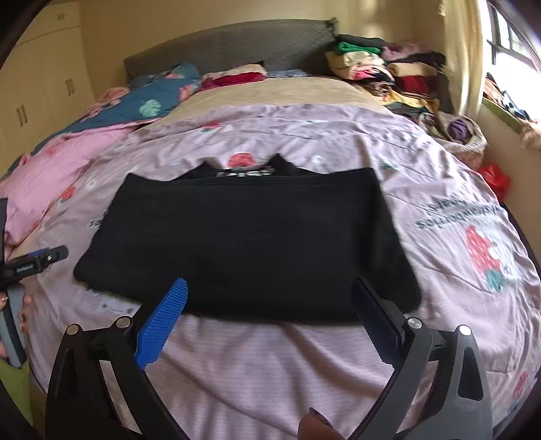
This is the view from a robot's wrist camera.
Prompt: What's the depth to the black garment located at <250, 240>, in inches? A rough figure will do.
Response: About 9 in

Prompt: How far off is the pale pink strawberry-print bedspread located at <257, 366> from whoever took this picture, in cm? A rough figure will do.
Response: About 14 cm

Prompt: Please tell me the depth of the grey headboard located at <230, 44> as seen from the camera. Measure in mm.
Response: About 1334 mm

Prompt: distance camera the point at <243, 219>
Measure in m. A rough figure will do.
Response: About 0.25 m

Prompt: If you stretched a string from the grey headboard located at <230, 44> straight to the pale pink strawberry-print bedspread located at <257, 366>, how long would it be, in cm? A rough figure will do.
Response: About 211 cm

